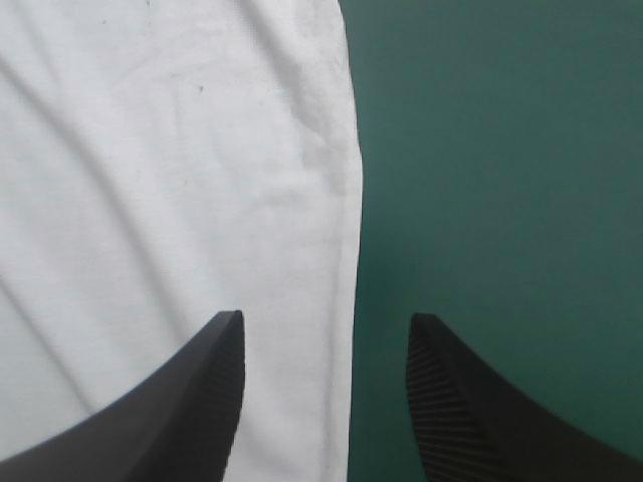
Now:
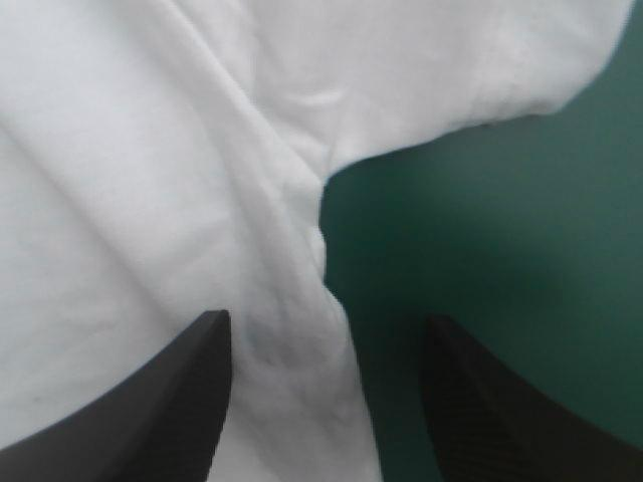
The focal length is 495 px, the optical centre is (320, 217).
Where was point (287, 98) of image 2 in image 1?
out of view
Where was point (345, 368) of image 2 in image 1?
[343, 49]
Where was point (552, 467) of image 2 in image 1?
on the gripper
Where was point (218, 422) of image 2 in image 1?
on the gripper
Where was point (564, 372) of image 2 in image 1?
[449, 62]
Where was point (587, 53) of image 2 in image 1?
out of view
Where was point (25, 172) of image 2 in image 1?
out of view
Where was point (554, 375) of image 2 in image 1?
[444, 64]
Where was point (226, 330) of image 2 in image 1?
on the gripper
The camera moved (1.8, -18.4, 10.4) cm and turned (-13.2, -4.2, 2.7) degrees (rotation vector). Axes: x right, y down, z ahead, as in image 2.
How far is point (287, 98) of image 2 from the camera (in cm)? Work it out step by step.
Match in image 1: out of view, so can't triangulate
Estimated depth: about 12.1 cm
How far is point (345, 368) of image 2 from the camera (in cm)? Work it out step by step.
Match in image 1: (343, 49)
Lens distortion: small
Without the rotation = (343, 49) rotated by (13.2, 4.2, -2.7) degrees = (373, -95)
Parallax in y = -95 - 368 = -463 px
Pixels from centre = -95 - 217 = -312 px
Depth = (focal length * move down - pixels from centre * move ahead) / parallax = (495 * (-18.4) - (-312) * 10.4) / (-463) = (-9108 - (-3244.8)) / (-463) = -5863.2 / (-463) = 12.7 cm
